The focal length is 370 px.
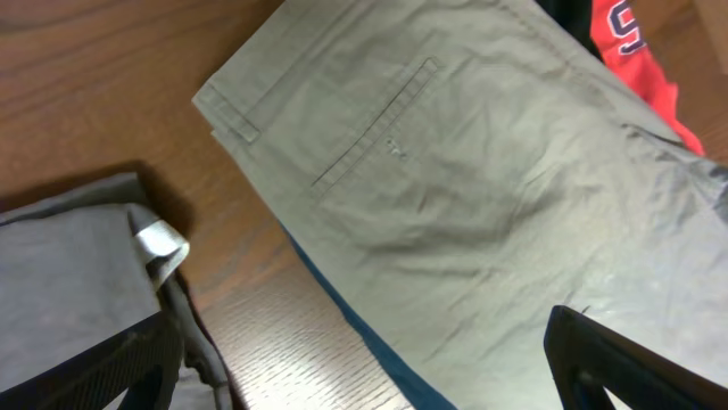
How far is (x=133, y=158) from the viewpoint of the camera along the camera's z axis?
27.9cm

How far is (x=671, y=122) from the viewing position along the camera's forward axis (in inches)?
13.40

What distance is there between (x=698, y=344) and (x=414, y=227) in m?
0.306

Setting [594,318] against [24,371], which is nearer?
[24,371]

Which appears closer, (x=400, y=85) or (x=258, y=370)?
(x=400, y=85)

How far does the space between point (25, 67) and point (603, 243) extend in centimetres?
46.8

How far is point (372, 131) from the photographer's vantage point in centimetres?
27.9

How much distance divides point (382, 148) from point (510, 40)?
0.412 feet

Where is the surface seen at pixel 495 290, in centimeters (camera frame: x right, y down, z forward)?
(11.0, 7.1, 30.1)

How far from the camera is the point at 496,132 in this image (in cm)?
28.8

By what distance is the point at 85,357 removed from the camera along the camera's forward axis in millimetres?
71

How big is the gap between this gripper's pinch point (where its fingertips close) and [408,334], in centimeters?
21.3

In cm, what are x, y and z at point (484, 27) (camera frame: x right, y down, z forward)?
(9.2, -13.1, 27.4)

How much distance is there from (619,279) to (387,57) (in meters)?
0.274

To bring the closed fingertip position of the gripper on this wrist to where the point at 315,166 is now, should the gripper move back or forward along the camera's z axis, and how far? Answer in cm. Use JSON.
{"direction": "forward", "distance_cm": 18.0}

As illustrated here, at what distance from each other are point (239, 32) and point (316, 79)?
78 mm

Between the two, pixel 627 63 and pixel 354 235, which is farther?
pixel 627 63

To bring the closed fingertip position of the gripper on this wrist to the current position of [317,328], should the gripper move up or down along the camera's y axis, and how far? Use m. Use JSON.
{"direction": "down", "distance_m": 0.069}

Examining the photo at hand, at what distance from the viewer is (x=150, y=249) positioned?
25.3 cm

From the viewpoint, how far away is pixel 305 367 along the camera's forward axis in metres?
0.306

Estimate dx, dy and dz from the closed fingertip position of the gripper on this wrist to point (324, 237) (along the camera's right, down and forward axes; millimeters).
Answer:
(-27, -9, 183)

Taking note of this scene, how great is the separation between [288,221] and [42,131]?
0.627 feet

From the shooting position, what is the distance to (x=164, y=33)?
279 mm

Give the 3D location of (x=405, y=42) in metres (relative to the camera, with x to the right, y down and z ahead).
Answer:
(0.034, -0.121, 0.277)

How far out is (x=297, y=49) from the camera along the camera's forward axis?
0.879 ft
